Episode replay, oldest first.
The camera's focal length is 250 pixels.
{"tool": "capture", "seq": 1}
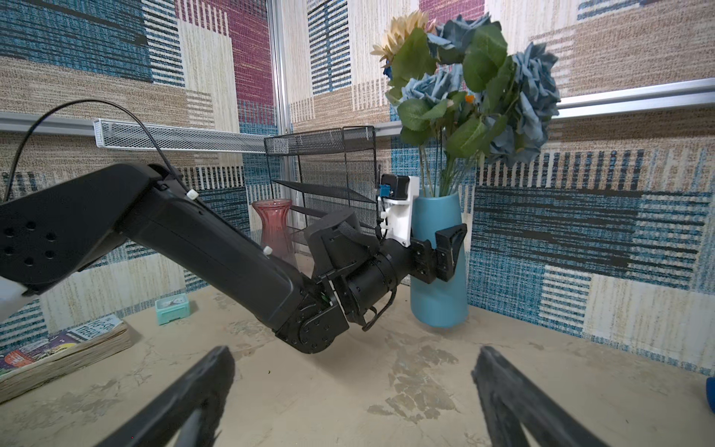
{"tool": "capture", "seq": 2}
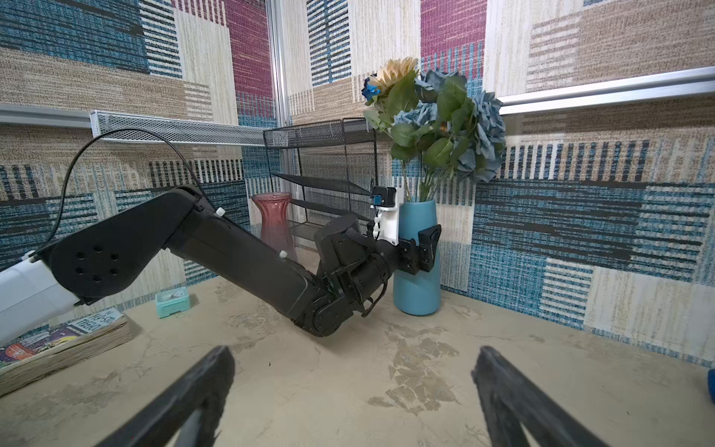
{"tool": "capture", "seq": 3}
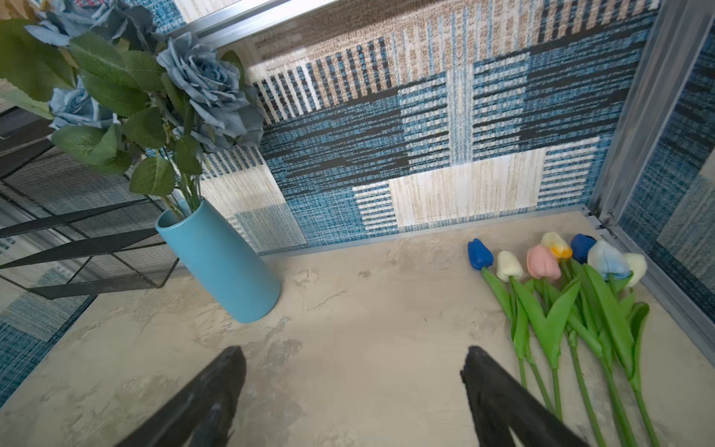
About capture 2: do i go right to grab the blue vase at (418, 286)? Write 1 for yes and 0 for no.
1
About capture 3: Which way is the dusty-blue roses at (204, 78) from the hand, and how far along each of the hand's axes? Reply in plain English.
Getting the fingertips onto the dusty-blue roses at (204, 78) requires moving 14.8 cm to the left, 9.4 cm up and 22.8 cm forward.
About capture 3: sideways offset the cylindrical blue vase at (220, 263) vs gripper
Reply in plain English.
The horizontal offset in the image from the tool tip to the cylindrical blue vase at (220, 263) is 19.3 cm to the left.
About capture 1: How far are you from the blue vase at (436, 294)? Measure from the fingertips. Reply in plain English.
From the fingertips, the distance to the blue vase at (436, 294) comes to 35.5 cm.
